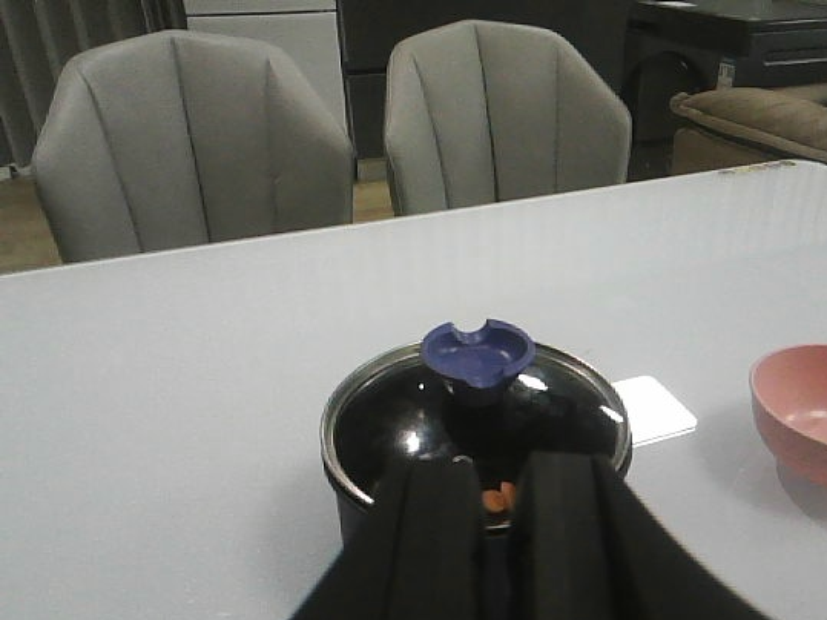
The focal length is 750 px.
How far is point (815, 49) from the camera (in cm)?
195.5
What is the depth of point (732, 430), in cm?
55.4
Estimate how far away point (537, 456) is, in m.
0.109
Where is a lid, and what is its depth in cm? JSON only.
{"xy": [390, 413], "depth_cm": 43.6}
